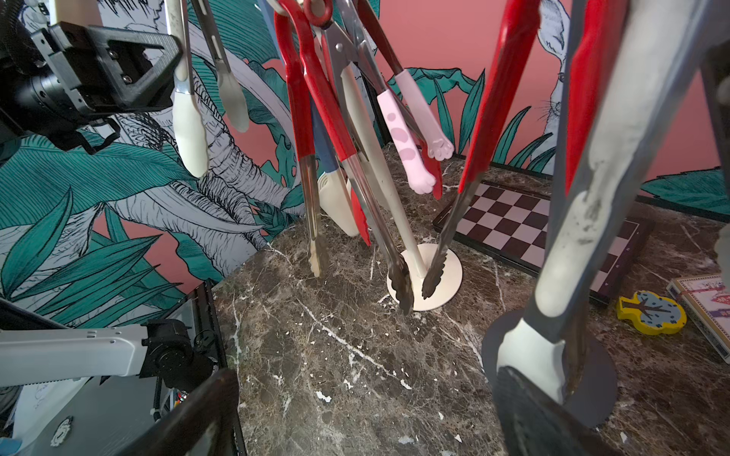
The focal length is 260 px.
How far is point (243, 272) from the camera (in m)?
0.715
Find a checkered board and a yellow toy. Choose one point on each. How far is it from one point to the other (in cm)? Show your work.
Checkered board: at (503, 225), depth ≈ 45.2 cm
Yellow toy: at (655, 314), depth ≈ 30.6 cm
Gap in the image plane ≈ 14.6 cm
Depth gap = 45.2 - 30.6 = 14.6 cm
Straight-line distance = √(gap in the image plane² + depth gap²) = √(14.6² + 14.6²) = 20.6 cm
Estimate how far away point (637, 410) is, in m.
0.273
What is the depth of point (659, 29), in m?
0.065
